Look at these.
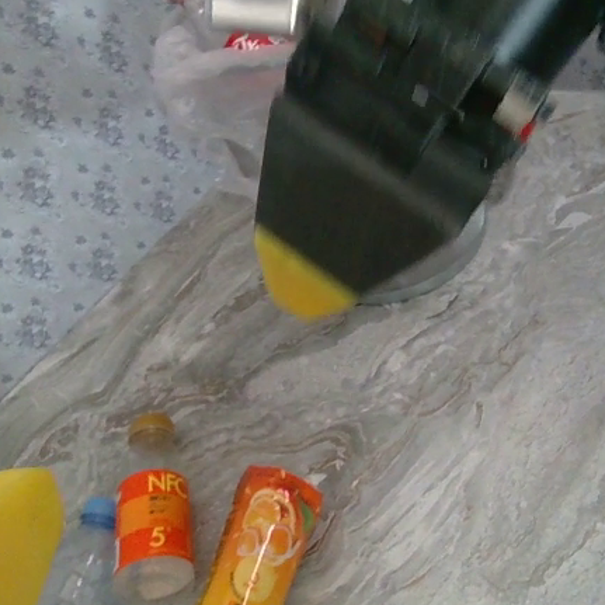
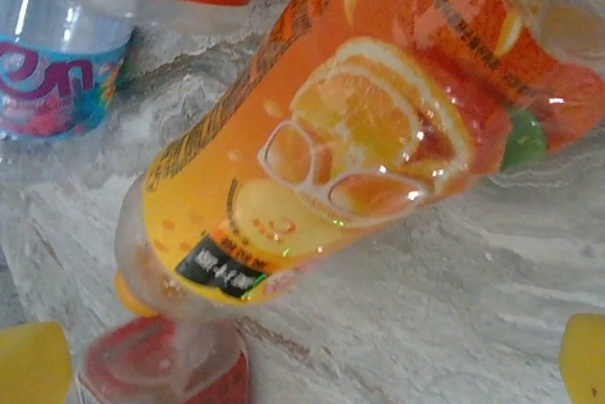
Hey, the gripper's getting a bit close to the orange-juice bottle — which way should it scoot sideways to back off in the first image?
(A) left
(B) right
(B)

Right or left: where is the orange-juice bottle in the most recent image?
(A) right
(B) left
(A)

